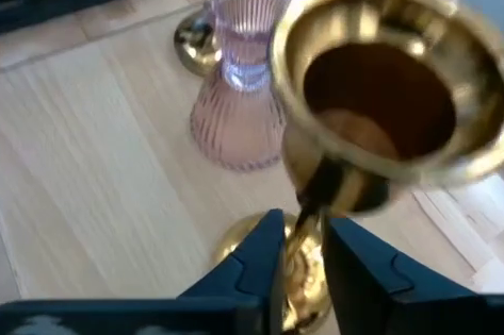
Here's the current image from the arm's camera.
<question>The brass holder at (198, 52) — depth?</question>
<answer>23.4cm</answer>
<question>What's the sideways correction so the jaws line up with the brass holder at (198, 52)?</question>
<answer>left by 6.3cm</answer>
